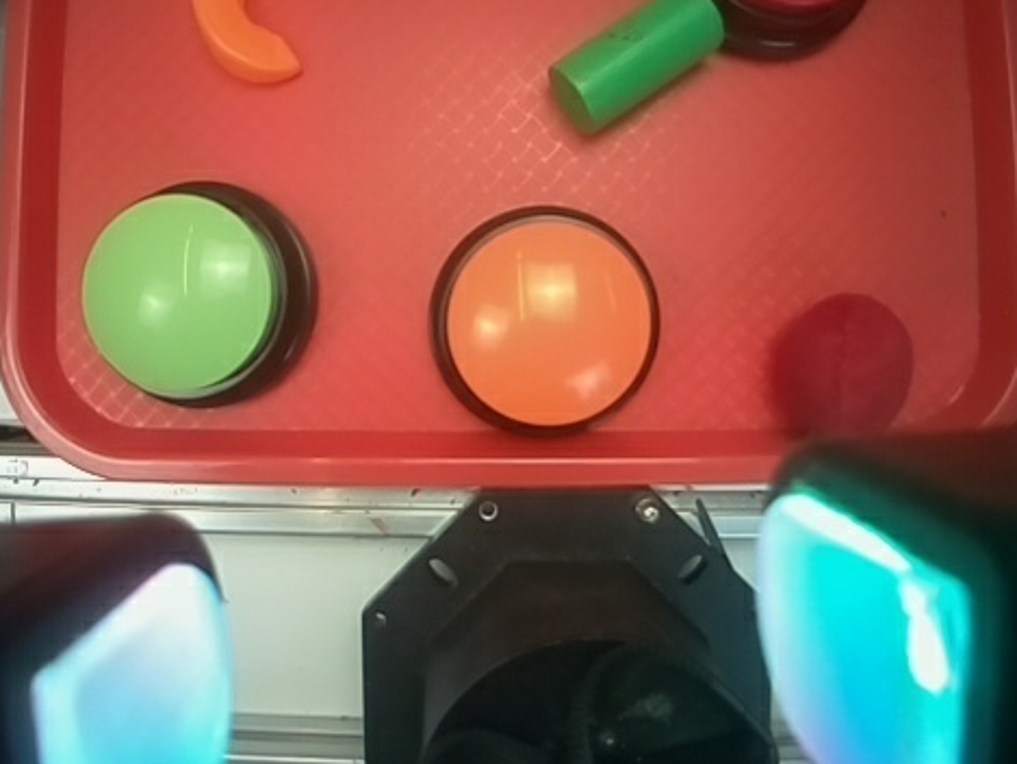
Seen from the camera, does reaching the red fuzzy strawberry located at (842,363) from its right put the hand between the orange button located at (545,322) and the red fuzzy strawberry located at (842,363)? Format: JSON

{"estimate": "no"}

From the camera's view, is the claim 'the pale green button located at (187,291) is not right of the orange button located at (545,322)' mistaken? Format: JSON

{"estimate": "no"}

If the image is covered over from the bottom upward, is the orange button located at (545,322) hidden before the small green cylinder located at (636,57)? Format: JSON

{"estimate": "yes"}

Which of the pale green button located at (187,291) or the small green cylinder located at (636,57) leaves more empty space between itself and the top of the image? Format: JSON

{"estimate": "the pale green button"}

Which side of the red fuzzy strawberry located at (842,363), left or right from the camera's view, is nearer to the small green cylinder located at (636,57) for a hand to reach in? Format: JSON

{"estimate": "left"}

